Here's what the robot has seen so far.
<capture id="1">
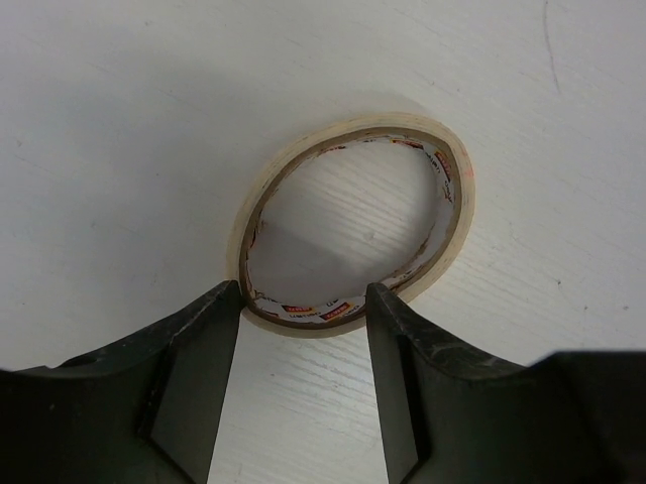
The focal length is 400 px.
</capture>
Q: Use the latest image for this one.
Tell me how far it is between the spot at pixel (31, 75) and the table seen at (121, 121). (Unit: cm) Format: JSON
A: {"result_cm": 3.6}
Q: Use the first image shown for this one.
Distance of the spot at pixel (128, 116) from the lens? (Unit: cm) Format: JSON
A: {"result_cm": 15.5}
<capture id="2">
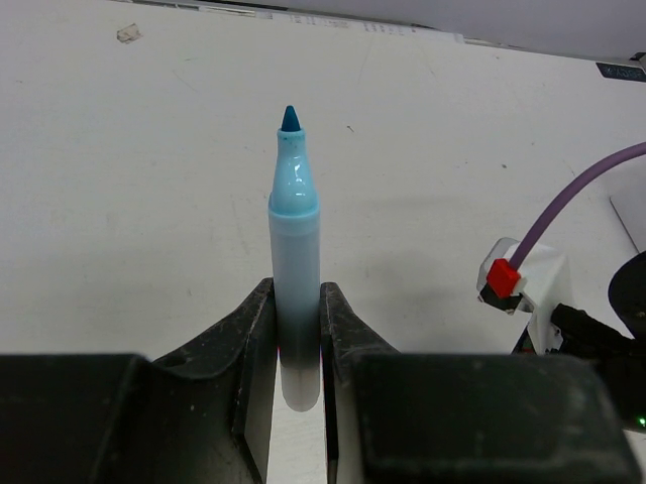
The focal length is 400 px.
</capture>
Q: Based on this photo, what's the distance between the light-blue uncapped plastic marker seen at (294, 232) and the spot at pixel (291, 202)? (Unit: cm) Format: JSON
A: {"result_cm": 0.8}
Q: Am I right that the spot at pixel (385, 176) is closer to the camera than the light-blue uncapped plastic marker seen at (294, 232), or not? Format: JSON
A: {"result": false}
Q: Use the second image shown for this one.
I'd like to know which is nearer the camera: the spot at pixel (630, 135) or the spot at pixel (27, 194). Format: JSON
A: {"result": "spot at pixel (27, 194)"}
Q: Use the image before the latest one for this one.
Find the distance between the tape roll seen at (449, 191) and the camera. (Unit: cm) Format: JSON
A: {"result_cm": 16.7}
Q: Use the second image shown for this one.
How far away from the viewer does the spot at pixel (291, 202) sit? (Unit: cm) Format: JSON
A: {"result_cm": 10.4}
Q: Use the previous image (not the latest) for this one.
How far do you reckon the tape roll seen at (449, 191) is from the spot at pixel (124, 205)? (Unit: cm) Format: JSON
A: {"result_cm": 13.5}
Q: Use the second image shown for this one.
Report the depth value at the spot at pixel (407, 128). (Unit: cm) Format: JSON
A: {"result_cm": 48.3}
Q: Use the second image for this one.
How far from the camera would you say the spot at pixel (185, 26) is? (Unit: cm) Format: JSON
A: {"result_cm": 46.0}
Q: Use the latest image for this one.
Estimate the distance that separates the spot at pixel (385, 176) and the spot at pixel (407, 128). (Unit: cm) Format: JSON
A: {"result_cm": 8.3}
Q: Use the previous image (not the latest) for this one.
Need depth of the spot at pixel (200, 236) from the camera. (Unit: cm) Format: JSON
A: {"result_cm": 16.4}
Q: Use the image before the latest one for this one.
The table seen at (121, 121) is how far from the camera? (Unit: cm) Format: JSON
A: {"result_cm": 15.5}
